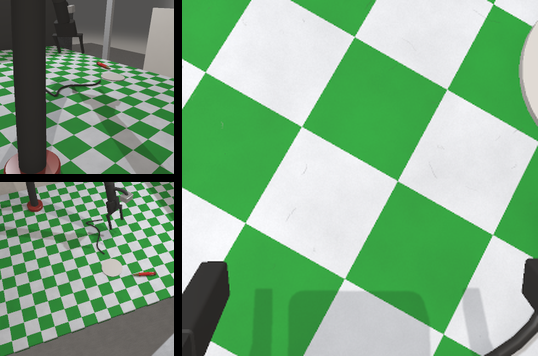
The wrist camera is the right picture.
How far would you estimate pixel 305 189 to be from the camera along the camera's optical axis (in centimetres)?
24.3

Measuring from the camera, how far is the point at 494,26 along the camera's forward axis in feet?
0.889

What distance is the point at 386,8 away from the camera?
0.263 metres

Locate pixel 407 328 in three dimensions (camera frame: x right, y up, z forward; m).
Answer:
(0.024, -0.077, 0.240)

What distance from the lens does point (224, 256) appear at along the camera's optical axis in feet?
0.763

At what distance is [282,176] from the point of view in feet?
0.795

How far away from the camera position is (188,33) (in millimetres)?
246

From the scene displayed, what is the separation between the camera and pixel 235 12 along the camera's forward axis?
0.825 feet

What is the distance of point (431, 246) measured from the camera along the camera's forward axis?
0.248m

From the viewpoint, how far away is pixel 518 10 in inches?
10.79
